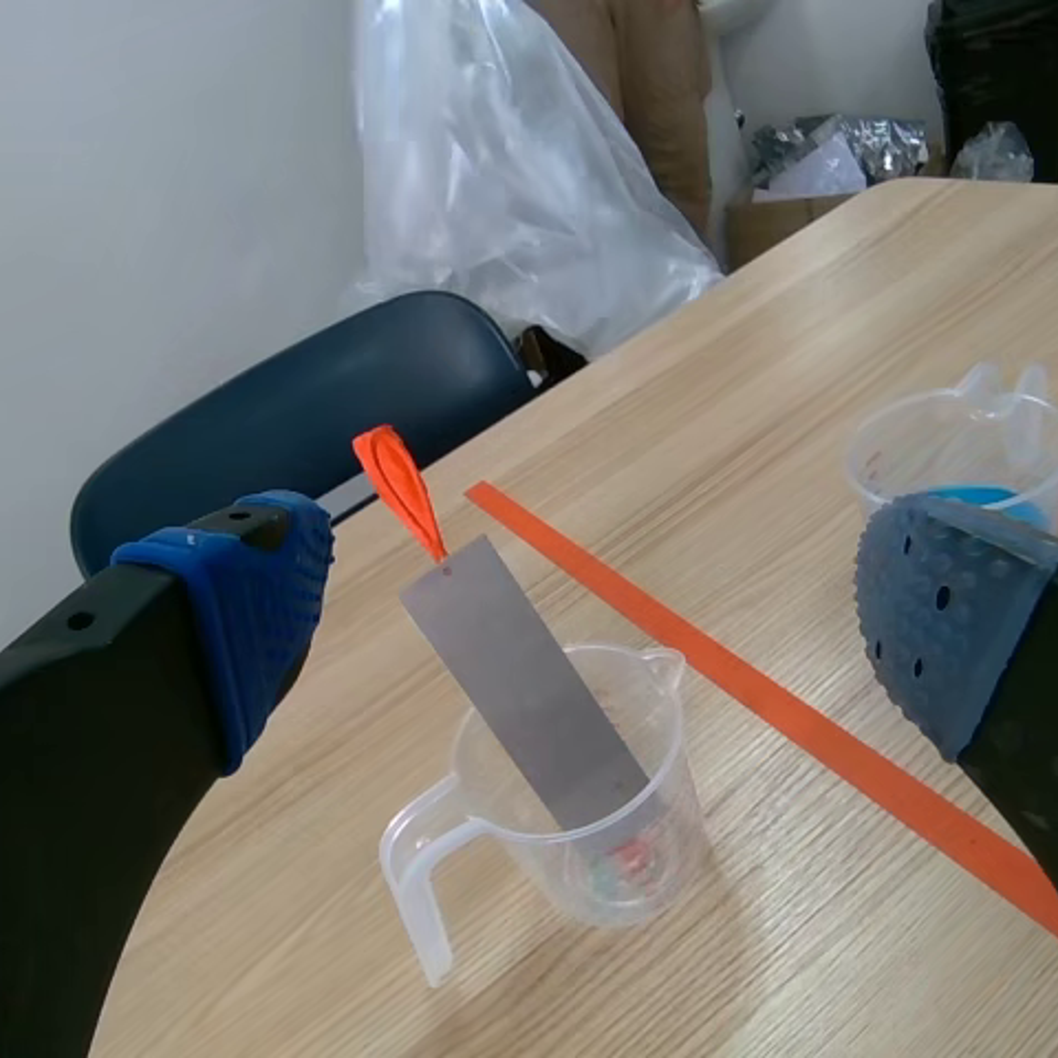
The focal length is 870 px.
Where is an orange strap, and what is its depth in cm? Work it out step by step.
Pixel: (384, 457)
Endpoints: (370, 432), (441, 561)
Size in pixels = √((441 − 370)² + (561 − 432)²) = 147 px
Physical size ≈ 5.8 cm
Distance = focal length × physical size / size in pixels = 870 × 5.8 / 147 = 34.3 cm
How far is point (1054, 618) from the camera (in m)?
0.087
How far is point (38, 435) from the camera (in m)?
1.039
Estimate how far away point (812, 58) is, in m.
2.123
